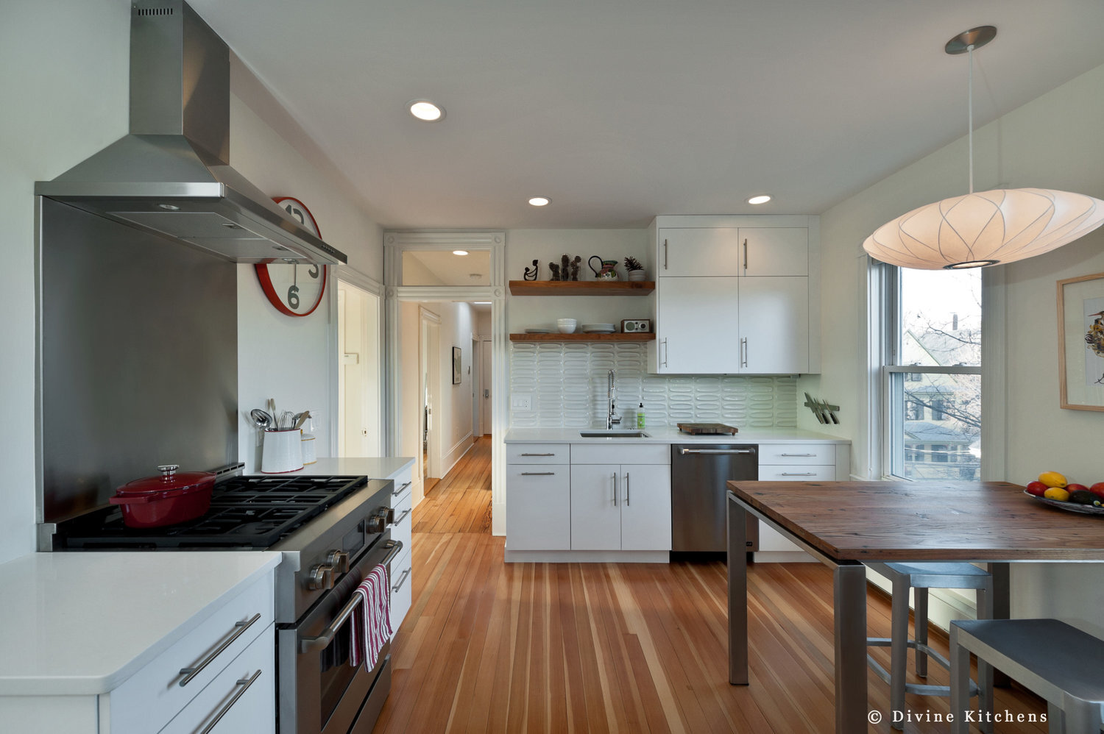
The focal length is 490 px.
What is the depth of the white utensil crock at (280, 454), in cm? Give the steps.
Edges: (281, 430), (281, 473)
True size ≈ 18.2 cm
Apparent size = 473 - 430 = 43 px
Distance from the camera = focal length * true size / apparent size = 490 * 18.2 / 43 = 207.4 cm
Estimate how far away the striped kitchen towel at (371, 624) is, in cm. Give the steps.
Edges: (373, 569), (369, 671)
True size ≈ 32.2 cm
Apparent size = sqrt((373 - 369)^2 + (671 - 569)^2) = 102 px
Distance from the camera = focal length * true size / apparent size = 490 * 32.2 / 102 = 154.7 cm
